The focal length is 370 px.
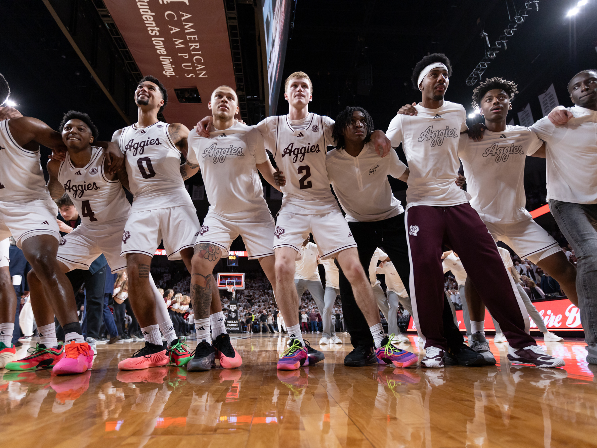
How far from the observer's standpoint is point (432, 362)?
2.36 metres

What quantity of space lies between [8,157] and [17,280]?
3.77 meters

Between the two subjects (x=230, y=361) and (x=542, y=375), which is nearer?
(x=542, y=375)

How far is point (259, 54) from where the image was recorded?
6.10 m

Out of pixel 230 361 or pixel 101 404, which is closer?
pixel 101 404

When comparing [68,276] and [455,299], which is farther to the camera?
[455,299]

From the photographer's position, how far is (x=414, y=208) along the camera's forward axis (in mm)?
2772

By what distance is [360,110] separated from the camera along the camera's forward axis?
9.28ft

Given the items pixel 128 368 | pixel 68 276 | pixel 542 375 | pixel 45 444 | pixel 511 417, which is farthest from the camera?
pixel 68 276

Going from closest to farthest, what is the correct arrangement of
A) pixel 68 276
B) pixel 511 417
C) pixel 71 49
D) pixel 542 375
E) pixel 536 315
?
1. pixel 511 417
2. pixel 542 375
3. pixel 68 276
4. pixel 536 315
5. pixel 71 49

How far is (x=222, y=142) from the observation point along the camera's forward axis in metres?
3.04

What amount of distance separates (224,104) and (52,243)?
5.62 feet

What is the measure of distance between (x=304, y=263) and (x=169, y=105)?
4.19 metres

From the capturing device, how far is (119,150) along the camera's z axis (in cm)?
312

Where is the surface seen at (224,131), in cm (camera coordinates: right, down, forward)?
(-62, -77, 308)

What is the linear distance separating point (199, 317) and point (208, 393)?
1.26 metres

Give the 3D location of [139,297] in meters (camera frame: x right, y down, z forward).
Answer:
(-1.21, 0.56, 2.81)

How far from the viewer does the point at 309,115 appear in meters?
3.08

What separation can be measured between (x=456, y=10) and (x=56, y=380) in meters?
13.3

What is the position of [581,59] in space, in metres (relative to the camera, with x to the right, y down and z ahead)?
(8.71, -5.06, 11.39)

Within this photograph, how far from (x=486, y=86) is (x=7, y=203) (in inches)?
158

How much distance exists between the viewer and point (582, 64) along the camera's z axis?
1149 centimetres

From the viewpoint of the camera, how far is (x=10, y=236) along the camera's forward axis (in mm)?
3128
